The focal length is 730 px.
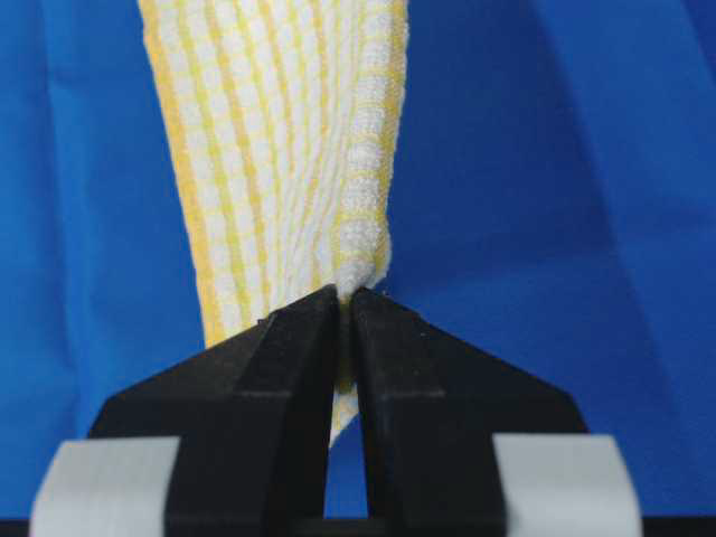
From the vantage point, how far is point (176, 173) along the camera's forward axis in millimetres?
295

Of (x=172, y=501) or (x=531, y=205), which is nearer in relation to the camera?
(x=172, y=501)

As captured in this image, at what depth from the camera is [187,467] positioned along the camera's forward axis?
0.078 metres

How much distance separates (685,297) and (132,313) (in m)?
0.212

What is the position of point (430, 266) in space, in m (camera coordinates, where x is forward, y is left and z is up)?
(0.286, -0.030, 0.005)

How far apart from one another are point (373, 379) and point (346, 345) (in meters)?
0.044

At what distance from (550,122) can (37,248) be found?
0.217 meters

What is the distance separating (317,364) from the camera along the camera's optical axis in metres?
0.108

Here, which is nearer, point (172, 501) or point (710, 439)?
point (172, 501)

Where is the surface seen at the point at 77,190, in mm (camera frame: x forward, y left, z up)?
(304, 115, 37)

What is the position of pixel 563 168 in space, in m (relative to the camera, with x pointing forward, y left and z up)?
(0.293, -0.084, 0.044)

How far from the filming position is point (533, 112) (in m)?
0.302

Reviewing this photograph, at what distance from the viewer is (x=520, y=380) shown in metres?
0.093

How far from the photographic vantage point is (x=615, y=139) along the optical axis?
0.967 feet

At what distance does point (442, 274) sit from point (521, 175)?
53 mm

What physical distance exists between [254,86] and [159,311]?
0.098m

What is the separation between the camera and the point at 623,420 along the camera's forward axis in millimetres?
261

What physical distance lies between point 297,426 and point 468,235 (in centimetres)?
20.6

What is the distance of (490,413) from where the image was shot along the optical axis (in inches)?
3.27

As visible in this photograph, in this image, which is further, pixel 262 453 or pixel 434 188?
pixel 434 188

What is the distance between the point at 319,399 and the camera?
0.381ft
